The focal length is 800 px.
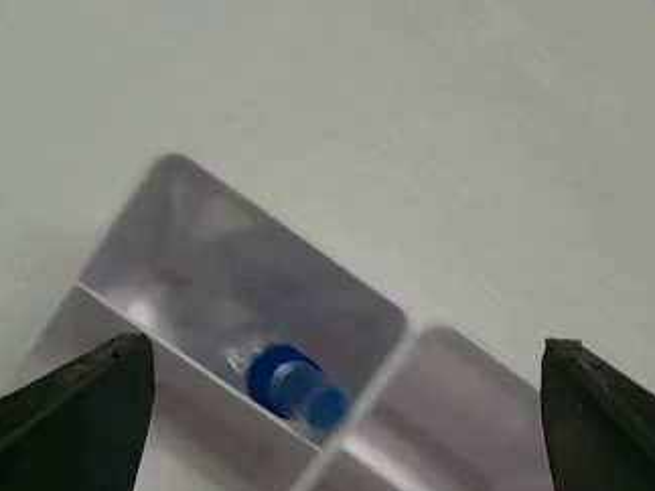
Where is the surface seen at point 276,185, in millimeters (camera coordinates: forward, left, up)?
(392, 24, 29)

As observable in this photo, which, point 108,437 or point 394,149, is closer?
point 108,437

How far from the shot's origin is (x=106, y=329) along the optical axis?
0.868 ft

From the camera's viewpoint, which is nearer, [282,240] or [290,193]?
[282,240]

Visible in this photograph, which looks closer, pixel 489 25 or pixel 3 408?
pixel 3 408

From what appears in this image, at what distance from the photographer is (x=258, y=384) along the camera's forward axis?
263 millimetres

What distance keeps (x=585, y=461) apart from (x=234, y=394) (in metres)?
0.152

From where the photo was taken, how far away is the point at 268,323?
0.972 ft

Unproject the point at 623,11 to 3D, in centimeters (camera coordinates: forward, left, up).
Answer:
(46.5, -17.6, 13.9)

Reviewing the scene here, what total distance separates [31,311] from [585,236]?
0.277m

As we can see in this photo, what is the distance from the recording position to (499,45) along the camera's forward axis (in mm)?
440

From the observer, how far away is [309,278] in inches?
10.40

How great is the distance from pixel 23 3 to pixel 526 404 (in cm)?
30.1

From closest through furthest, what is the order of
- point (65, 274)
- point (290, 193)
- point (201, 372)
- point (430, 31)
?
point (201, 372), point (65, 274), point (290, 193), point (430, 31)

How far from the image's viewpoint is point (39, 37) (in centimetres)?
38.8

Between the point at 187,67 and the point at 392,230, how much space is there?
12.9 cm

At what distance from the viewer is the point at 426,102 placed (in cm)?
42.1

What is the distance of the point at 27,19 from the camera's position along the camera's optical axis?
38.9cm

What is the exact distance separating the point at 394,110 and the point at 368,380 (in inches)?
7.98

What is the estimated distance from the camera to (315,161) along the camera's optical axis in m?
0.400

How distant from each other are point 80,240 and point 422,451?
180 mm

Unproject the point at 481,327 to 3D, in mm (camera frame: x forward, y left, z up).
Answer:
(393, -77, -41)

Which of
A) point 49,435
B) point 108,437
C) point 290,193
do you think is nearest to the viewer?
point 49,435
